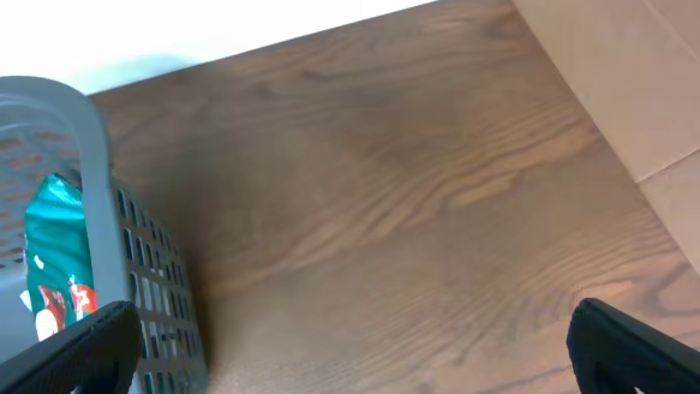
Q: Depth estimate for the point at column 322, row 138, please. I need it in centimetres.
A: approximately 56.9 cm
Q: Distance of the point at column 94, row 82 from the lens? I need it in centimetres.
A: approximately 57.4 cm
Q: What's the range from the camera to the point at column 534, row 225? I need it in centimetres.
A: approximately 52.9 cm
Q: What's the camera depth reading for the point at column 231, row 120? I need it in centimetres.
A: approximately 57.7 cm
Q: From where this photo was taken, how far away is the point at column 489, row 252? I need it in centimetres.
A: approximately 51.5 cm
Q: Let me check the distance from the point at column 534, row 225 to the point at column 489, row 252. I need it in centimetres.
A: approximately 7.9 cm
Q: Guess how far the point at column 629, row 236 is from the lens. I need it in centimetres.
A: approximately 52.6 cm
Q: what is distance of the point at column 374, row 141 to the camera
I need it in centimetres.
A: approximately 56.9 cm
